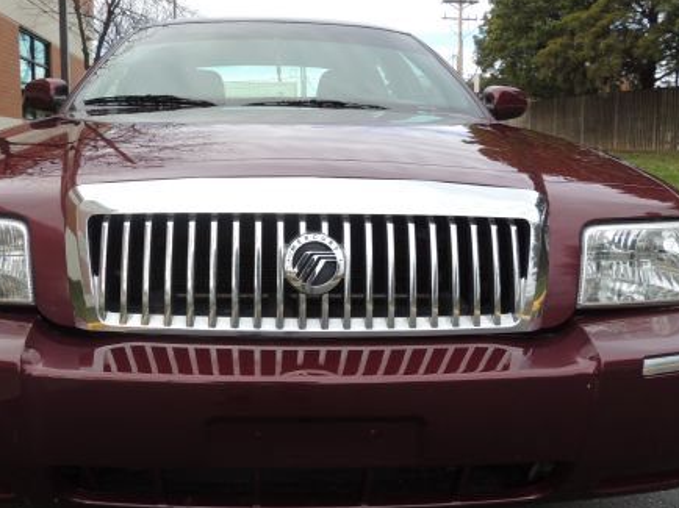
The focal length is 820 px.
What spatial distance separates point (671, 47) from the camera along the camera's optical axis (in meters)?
20.8

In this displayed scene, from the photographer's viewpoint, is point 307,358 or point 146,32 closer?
point 307,358

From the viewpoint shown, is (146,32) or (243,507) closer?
(243,507)

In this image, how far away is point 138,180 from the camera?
1776 millimetres

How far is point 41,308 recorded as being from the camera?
1.73 m

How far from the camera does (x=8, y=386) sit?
1622 mm

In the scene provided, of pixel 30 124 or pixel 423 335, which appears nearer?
pixel 423 335

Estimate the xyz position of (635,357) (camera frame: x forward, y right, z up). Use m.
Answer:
(1.79, 0.62, -0.22)

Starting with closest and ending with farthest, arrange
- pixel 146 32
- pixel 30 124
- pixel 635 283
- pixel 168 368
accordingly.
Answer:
pixel 168 368 → pixel 635 283 → pixel 30 124 → pixel 146 32

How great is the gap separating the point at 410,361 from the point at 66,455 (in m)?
0.72

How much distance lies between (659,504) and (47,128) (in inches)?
86.1

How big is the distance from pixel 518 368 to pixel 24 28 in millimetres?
21726

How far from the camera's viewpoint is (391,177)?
185 cm

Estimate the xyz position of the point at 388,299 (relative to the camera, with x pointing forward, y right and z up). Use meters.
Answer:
(1.77, 0.10, -0.10)

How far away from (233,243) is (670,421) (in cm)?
101

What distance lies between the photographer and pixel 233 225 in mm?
1741

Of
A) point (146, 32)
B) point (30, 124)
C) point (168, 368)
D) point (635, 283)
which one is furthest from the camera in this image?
point (146, 32)

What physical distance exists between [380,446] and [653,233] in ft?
2.72

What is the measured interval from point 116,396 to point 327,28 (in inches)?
93.5

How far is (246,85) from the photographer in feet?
10.1

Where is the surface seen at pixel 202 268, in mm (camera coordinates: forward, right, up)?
(1741, -293, -30)

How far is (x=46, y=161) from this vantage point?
77.8 inches

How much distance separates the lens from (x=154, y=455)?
5.39 feet
